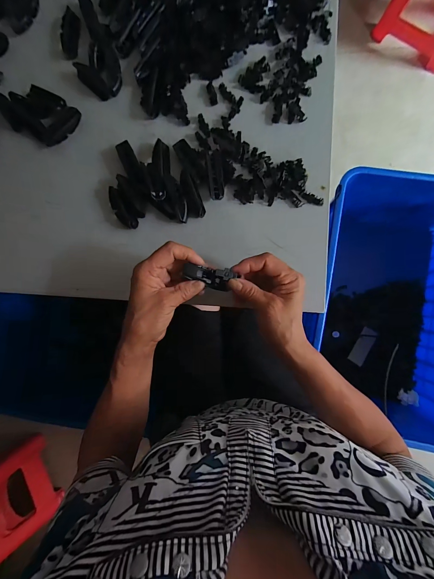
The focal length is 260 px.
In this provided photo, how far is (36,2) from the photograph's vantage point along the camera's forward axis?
0.428 metres

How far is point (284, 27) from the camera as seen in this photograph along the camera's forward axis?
381 mm

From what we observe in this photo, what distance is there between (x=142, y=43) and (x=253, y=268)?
15.25 inches

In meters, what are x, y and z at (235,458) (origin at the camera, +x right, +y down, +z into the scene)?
(0.017, 0.151, 0.232)

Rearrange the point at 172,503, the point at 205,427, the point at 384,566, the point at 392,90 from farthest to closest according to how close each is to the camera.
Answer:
1. the point at 392,90
2. the point at 205,427
3. the point at 172,503
4. the point at 384,566

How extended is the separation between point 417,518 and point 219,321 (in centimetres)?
34.2

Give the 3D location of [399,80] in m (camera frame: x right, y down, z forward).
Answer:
(0.637, -0.732, 0.909)

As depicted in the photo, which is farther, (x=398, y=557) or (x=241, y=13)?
(x=241, y=13)

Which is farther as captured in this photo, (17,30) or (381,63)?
(381,63)

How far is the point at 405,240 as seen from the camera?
78.8 cm

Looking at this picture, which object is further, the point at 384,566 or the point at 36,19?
the point at 36,19

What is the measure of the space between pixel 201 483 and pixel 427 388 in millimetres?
834

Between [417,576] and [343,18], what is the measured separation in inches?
57.18

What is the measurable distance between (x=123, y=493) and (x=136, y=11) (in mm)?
629

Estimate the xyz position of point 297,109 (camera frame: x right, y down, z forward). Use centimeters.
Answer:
(11.4, -25.5, 36.7)

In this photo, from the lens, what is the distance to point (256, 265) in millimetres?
295

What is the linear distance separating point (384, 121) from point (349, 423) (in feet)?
3.411

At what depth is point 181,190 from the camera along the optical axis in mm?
373

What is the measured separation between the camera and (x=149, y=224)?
391mm

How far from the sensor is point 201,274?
12.00 inches

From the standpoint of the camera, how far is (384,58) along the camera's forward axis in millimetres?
938

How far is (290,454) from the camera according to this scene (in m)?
0.234

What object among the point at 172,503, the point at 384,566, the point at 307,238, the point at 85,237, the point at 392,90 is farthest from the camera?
the point at 392,90
